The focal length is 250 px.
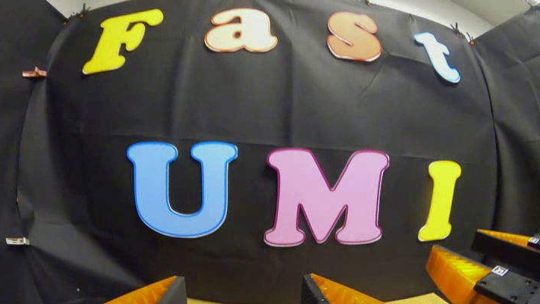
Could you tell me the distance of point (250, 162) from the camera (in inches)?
26.59

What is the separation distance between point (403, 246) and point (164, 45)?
1.103 metres

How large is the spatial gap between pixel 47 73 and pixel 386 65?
1.339m

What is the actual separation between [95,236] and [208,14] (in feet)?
3.275

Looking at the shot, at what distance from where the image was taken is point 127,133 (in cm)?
66.1

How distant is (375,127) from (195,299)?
0.912 meters

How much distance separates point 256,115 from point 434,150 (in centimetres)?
59.4

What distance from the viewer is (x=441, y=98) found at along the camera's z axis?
0.690 m

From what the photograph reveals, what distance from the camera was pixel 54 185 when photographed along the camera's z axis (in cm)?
60.5

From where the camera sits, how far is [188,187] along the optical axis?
0.655 meters

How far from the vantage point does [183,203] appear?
650mm

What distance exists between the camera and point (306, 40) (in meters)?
0.722

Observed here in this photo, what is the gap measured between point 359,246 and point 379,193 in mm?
194

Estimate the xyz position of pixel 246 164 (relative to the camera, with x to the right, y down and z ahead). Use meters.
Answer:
(-0.064, 0.038, 0.674)

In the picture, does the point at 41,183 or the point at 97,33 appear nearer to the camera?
the point at 41,183

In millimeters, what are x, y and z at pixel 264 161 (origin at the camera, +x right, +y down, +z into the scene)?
(-16, 31, 679)

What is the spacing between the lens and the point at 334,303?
0.095 m

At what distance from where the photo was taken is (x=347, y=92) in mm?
704

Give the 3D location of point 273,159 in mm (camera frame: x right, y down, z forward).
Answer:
(10, 24, 672)
